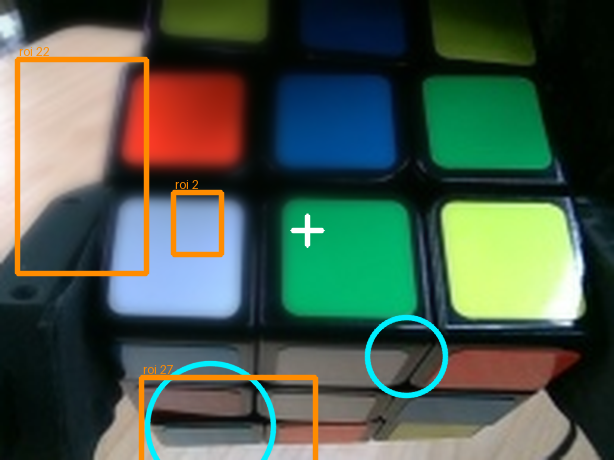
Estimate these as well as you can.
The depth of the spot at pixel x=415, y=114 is 3.7 inches.
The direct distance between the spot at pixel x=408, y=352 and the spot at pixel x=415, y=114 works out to 1.3 inches.
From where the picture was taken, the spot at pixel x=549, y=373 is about 3.5 inches away.
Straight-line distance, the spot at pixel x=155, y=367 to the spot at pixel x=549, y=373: 2.0 inches.
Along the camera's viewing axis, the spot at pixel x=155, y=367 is 3.4 inches out.
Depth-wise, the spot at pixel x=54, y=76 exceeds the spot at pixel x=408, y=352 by 17.7 inches.
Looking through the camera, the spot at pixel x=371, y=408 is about 3.8 inches away.
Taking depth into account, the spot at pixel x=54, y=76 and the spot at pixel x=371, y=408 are 19.9 inches apart.
